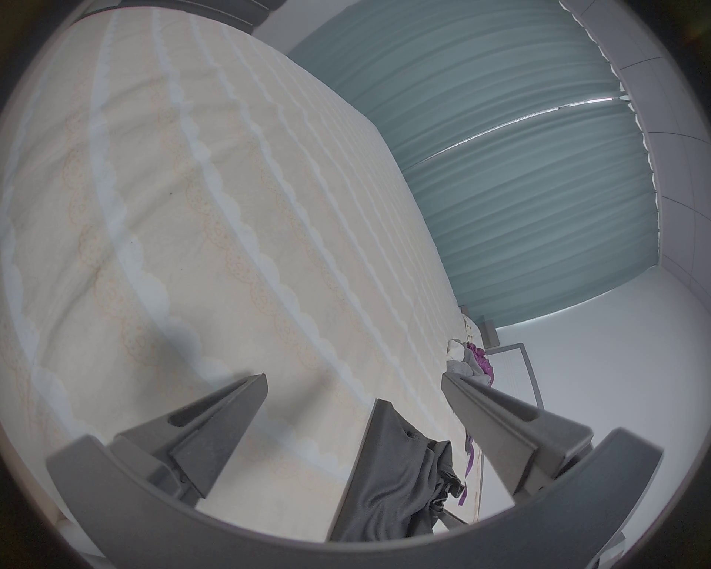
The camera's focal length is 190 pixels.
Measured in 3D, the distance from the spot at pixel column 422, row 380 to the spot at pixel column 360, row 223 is 306 mm.
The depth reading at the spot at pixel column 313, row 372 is 145 mm.
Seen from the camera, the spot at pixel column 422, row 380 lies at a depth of 330 mm.
